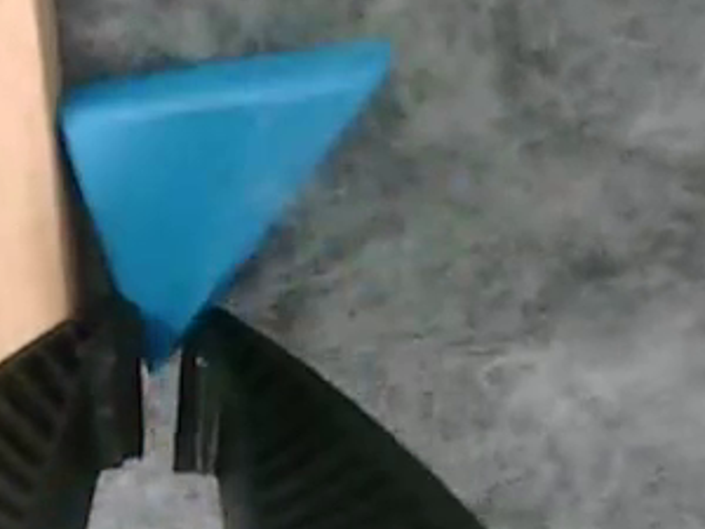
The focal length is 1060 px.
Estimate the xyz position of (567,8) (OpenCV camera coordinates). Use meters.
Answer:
(0.022, -0.026, 0.110)

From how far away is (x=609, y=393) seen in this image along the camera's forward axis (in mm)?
133

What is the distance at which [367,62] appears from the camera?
10.2cm

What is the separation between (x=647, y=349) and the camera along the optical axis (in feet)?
0.427

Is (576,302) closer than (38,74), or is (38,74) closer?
(38,74)

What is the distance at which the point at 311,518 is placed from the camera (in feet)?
0.310

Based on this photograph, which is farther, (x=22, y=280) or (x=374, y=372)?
(x=374, y=372)

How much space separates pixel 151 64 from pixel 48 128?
0.014 metres

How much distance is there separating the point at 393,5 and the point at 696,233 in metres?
0.042

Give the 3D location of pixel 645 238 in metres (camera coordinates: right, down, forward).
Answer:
(0.032, -0.003, 0.123)

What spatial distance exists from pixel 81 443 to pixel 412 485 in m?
0.032

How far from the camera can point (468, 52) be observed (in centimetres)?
11.1

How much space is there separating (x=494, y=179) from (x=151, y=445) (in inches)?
2.09

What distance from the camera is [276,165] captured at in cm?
10.5

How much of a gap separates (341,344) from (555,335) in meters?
0.024

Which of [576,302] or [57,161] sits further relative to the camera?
[576,302]

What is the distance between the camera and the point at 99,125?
0.332ft

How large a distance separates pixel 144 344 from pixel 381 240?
2.9 centimetres

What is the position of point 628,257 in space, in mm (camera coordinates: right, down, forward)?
(30, -1, 124)

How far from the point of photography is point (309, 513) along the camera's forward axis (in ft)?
0.312

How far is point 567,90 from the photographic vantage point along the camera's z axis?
0.375 ft
